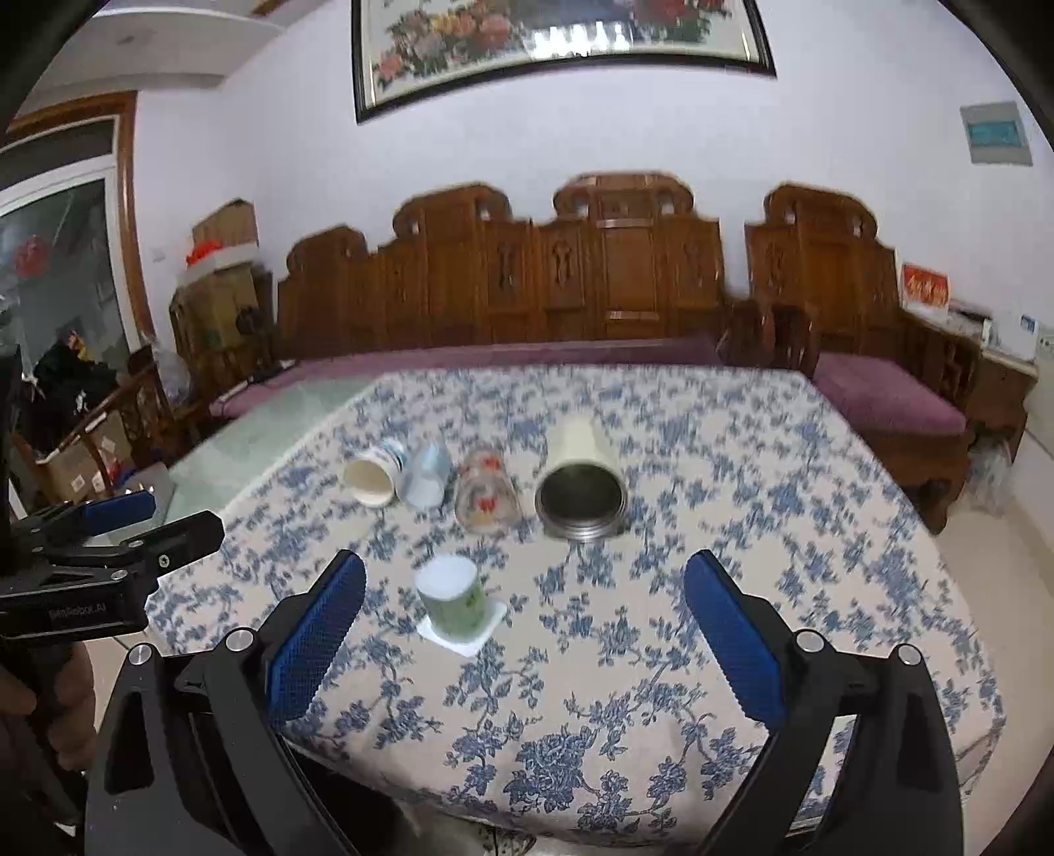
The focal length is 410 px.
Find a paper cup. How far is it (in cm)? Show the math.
Position in the image: (375, 473)
Opposite edges: (365, 451), (394, 494)
Size in pixels = sqrt((394 - 365)^2 + (494 - 451)^2) = 52 px
Physical size ≈ 6.4 cm
Distance = focal length * physical size / size in pixels = 410 * 6.4 / 52 = 50.5 cm
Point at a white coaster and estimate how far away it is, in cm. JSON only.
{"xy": [495, 610], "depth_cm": 33.3}
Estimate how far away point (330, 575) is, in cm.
9.6
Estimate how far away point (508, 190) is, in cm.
136.8
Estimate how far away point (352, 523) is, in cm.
45.9
